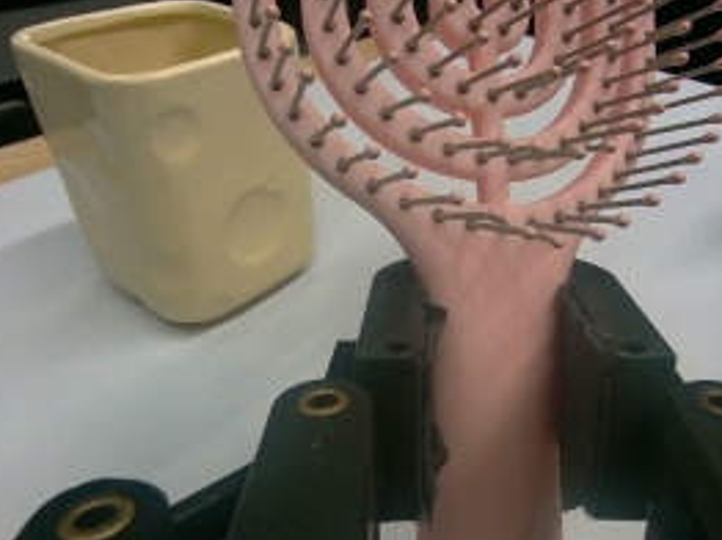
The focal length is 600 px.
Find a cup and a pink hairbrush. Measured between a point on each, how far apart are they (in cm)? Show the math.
Cup: pixel (186, 177), depth ≈ 21.0 cm
Pink hairbrush: pixel (491, 530), depth ≈ 8.2 cm
Gap in the image plane ≈ 11.9 cm
Depth gap = 21.0 - 8.2 = 12.8 cm
Distance = √(gap in the image plane² + depth gap²) = √(11.9² + 12.8²) = 17.5 cm
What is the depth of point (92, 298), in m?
0.269
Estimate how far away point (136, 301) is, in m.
0.269
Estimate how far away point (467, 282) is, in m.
0.087
